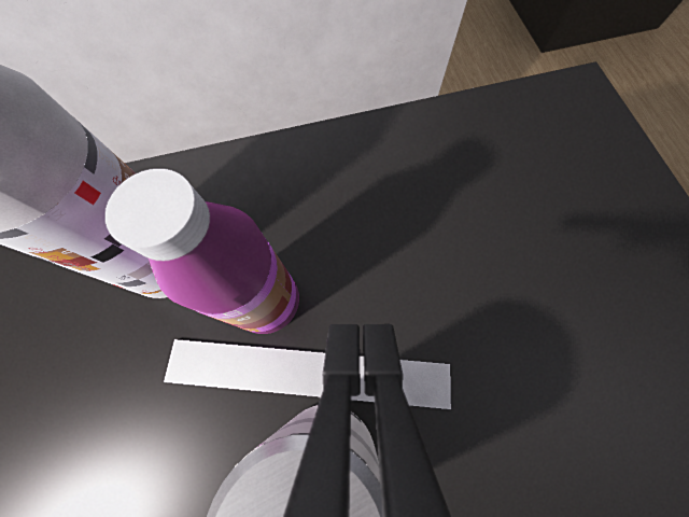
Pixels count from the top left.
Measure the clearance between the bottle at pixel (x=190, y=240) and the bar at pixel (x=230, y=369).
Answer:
1 centimeter
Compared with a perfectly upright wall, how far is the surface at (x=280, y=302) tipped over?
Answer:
0°
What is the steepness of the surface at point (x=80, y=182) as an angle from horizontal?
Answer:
89°
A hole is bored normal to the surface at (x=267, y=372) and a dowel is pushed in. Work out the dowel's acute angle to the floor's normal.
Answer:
0°
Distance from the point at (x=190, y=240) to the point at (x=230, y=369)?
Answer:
15 centimeters
